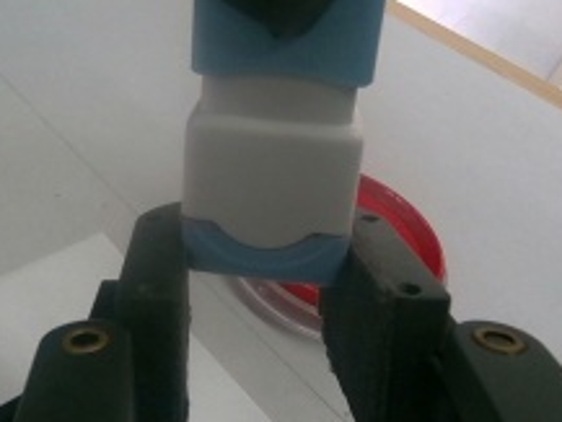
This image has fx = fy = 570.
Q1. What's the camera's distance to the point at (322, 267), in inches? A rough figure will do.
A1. 4 in.

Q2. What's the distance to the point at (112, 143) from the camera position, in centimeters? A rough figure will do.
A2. 22 cm.

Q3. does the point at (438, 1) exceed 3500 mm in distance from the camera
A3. No.

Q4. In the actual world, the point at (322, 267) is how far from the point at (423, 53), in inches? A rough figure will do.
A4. 13 in.

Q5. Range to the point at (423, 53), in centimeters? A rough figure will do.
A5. 39 cm.

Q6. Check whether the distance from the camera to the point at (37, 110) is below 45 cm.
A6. Yes.

